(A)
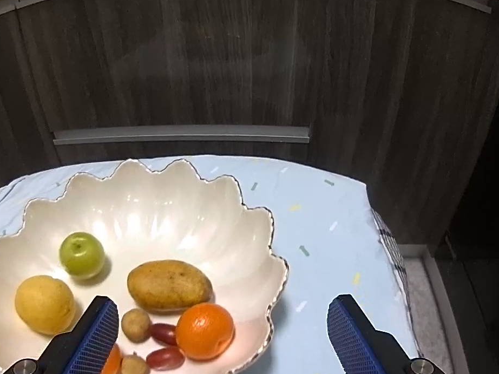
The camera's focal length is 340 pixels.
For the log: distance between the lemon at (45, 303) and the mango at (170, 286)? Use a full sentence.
The actual distance between the lemon at (45, 303) and the mango at (170, 286) is close to 114 mm.

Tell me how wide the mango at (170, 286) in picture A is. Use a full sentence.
The real width of the mango at (170, 286) in picture A is roughly 48 mm.

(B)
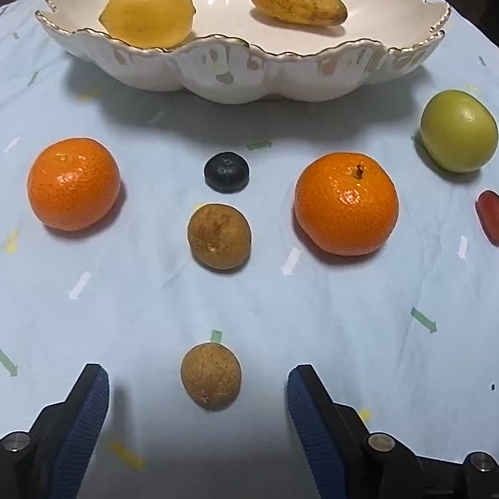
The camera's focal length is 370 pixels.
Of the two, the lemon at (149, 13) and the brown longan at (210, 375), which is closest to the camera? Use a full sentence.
Looking at the lemon at (149, 13) and the brown longan at (210, 375), what sits nearer the lens is the brown longan.

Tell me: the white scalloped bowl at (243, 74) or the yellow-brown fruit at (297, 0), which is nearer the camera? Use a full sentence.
Comparing the white scalloped bowl at (243, 74) with the yellow-brown fruit at (297, 0), the nearer to the camera is the white scalloped bowl.

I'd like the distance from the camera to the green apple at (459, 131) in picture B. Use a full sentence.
The green apple at (459, 131) in picture B appears at a camera distance of 144 mm.

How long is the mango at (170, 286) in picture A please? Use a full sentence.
Taking its longest dimension, the mango at (170, 286) in picture A measures about 72 mm.

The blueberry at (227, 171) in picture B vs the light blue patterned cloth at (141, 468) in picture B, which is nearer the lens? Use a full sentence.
Between the blueberry at (227, 171) in picture B and the light blue patterned cloth at (141, 468) in picture B, the one that comes first in depth is the light blue patterned cloth.

